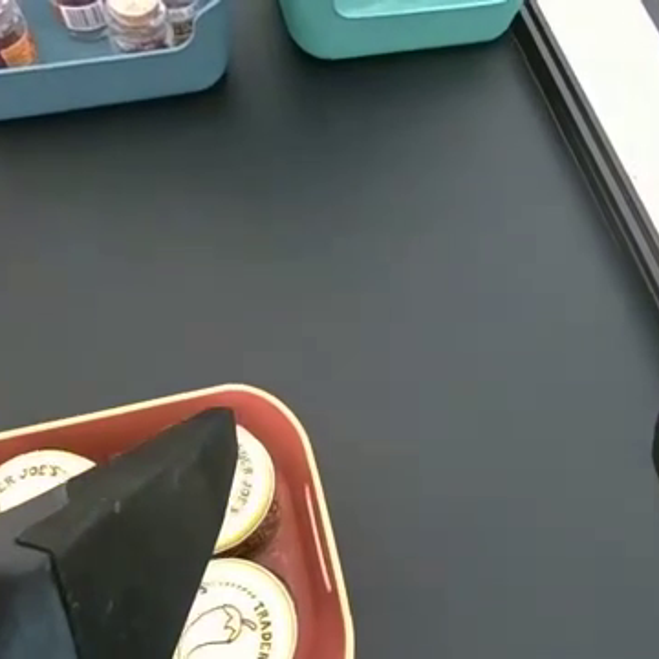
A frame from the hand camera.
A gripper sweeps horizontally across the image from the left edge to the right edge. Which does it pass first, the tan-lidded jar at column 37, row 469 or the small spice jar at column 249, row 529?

the tan-lidded jar

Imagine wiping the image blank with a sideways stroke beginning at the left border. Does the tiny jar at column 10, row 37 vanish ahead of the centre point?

yes

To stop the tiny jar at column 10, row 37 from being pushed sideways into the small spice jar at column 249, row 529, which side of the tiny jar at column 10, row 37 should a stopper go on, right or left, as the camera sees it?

right

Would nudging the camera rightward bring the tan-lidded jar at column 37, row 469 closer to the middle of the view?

no

